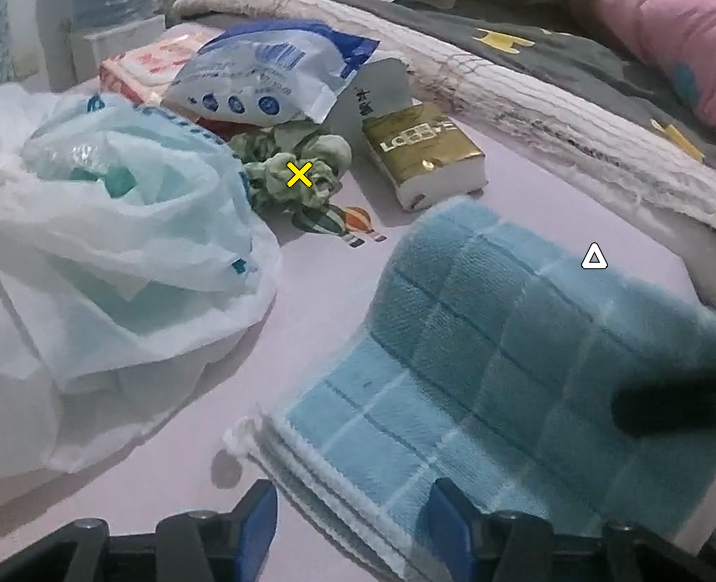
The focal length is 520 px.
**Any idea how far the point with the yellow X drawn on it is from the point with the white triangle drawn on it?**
Straight line: 16.4 cm.

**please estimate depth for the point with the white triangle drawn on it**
Its depth is about 26.7 cm.

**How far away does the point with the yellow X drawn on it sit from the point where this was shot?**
It's 26.4 cm away.

